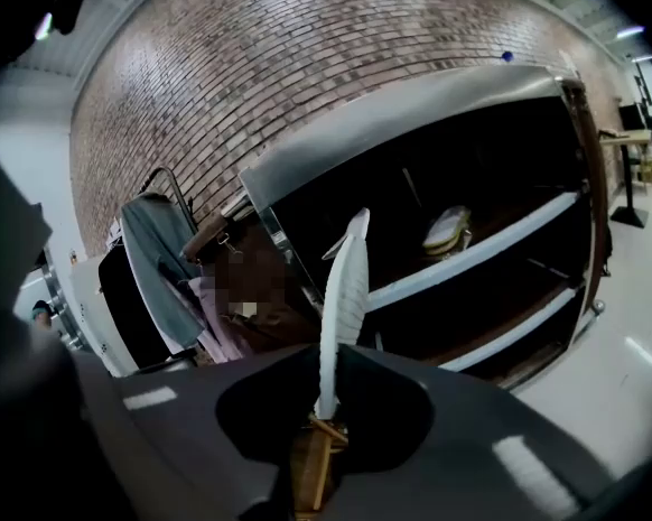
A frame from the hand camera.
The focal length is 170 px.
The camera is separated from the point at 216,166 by 0.681 m.
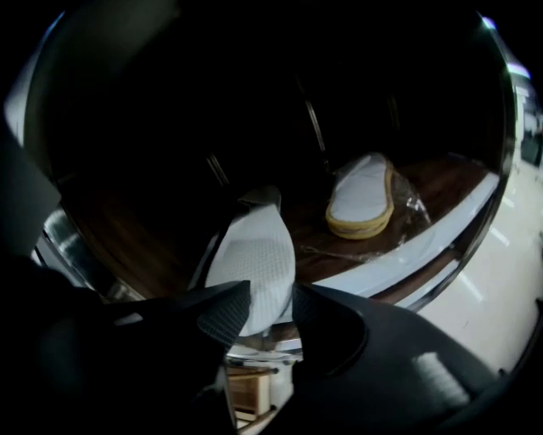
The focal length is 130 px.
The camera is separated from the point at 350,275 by 0.111 m.
